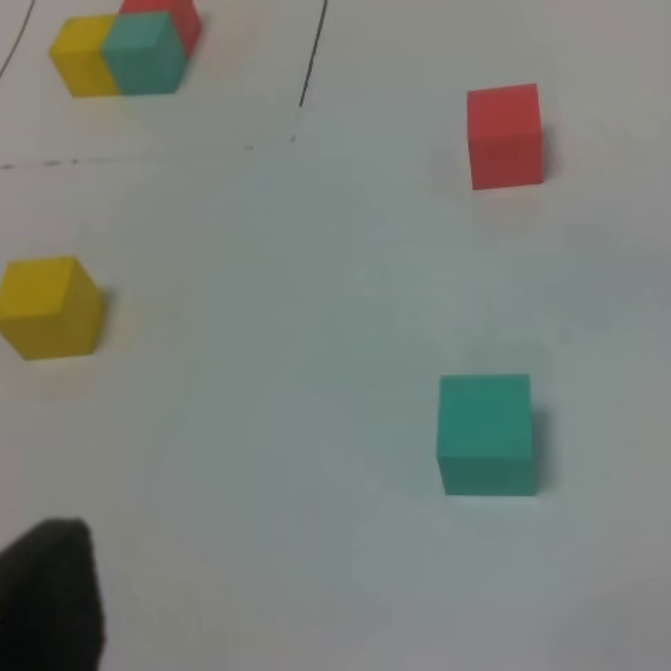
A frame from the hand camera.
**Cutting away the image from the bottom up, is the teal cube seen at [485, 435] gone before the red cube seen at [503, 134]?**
Yes.

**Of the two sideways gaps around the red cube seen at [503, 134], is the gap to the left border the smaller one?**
No.

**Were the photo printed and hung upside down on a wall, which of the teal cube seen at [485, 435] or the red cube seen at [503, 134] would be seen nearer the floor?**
The red cube.

